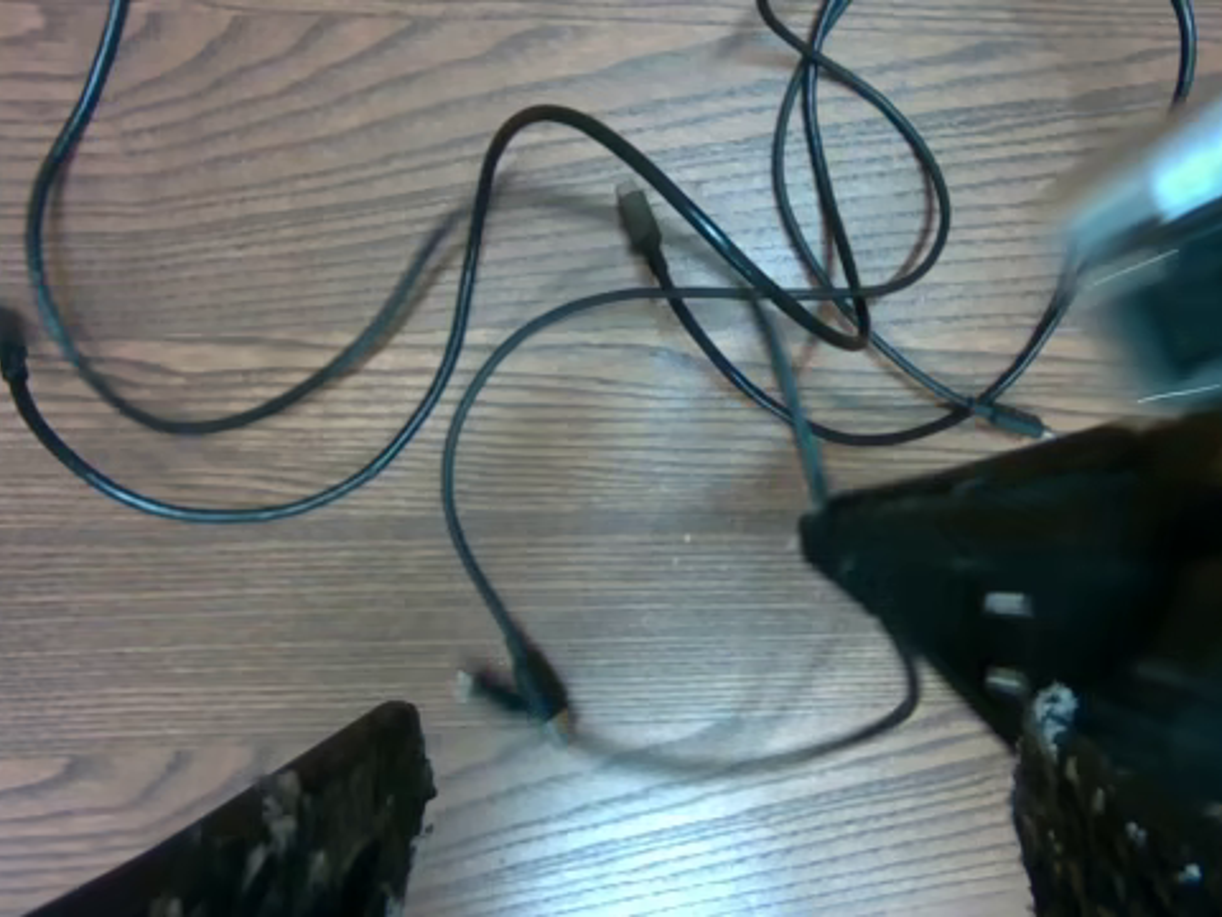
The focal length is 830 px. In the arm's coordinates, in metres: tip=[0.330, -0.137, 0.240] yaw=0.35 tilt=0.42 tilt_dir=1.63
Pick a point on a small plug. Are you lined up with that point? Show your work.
Small plug: at (3, 322)
Going straight down, the gripper lands at: (652, 509)
Gap right in the image ≈ -0.244 m
Gap up in the image ≈ 0.071 m
Image right, in the arm's axes = (cos(yaw), sin(yaw)) = (cos(0.35), sin(0.35)) = (0.939, 0.343)
Image up, in the arm's axes = (-sin(yaw), cos(yaw)) = (-0.343, 0.939)
Move = gap right · image right + gap up · image up = -0.244 · (0.939, 0.343) + 0.071 · (-0.343, 0.939) = (-0.253, -0.017) m
New position = tip + move = (0.330, -0.137) + (-0.253, -0.017) = (0.077, -0.154) m
Length of the move = √((-0.253)² + (-0.017)²) = 0.254 m
Lined up (within 0.02 m)? 0.254 ≥ 0.02, so no
